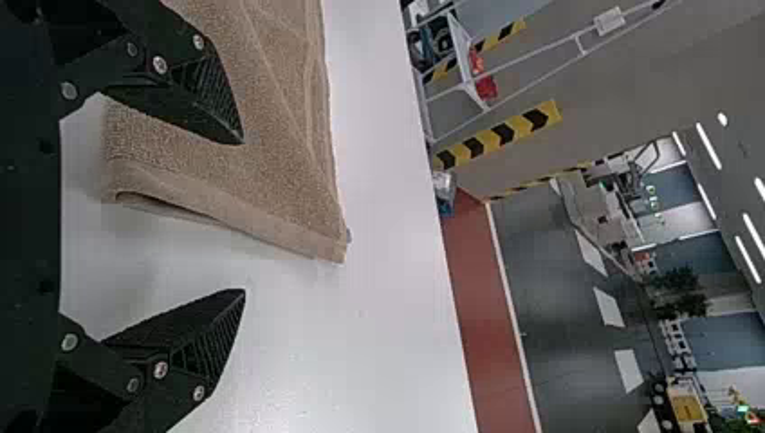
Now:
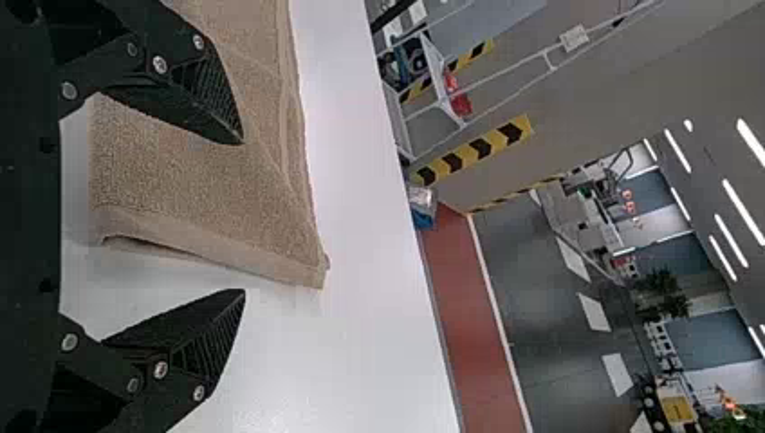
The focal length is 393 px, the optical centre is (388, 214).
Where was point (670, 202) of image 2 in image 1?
[696, 199]
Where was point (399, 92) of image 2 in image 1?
[423, 73]
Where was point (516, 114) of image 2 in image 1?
[543, 99]
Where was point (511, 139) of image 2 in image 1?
[536, 125]
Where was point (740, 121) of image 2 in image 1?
out of view
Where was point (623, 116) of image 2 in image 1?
[655, 106]
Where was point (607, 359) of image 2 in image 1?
[619, 356]
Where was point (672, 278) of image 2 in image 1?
[692, 277]
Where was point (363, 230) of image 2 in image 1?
[385, 205]
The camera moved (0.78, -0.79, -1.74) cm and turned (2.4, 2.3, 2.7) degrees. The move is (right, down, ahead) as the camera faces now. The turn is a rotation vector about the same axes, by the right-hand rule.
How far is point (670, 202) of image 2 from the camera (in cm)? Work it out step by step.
Same point in image 1: (696, 199)
Lens distortion: small
Corrected for the turn = (696, 199) rotated by (-2.4, -2.3, -2.7) degrees = (670, 202)
Shift in x = 670 - 670 = 0 px, too small to triangulate
Estimated depth ≈ 1081.3 cm
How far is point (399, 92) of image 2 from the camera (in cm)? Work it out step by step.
Same point in image 1: (423, 73)
Lens distortion: small
Corrected for the turn = (423, 73) rotated by (-2.4, -2.3, -2.7) degrees = (401, 91)
Shift in x = 401 - 399 = 2 px, too small to triangulate
Estimated depth ≈ 273.3 cm
